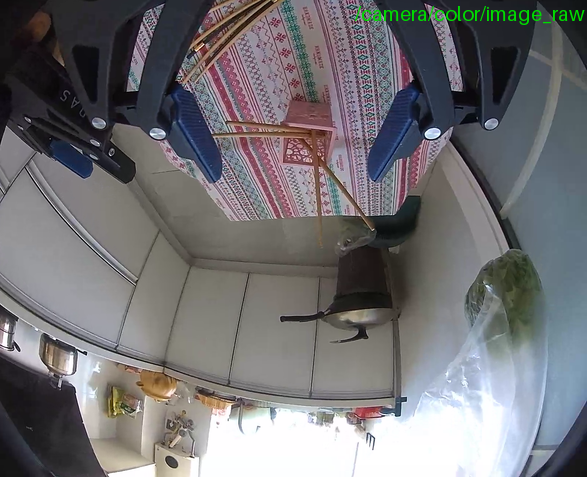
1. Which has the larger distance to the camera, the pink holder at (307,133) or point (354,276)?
point (354,276)
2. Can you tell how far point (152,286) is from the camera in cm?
about 96.8 centimetres
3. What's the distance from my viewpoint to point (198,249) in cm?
about 133.0 centimetres
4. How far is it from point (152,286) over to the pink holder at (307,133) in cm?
about 106.1 centimetres
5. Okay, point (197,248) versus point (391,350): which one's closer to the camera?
point (391,350)
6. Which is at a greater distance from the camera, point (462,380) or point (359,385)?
point (359,385)
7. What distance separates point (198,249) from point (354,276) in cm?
about 94.6 centimetres
